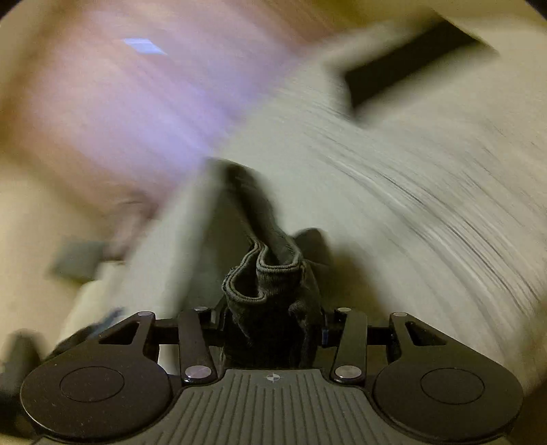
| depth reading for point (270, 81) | 5 feet |
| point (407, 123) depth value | 1 foot |
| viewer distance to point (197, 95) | 5 feet |
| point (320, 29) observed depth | 5 feet |
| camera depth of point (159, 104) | 5 feet |
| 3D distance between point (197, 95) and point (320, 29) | 3 feet |
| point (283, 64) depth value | 5 feet |
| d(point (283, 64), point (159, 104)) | 3 feet |
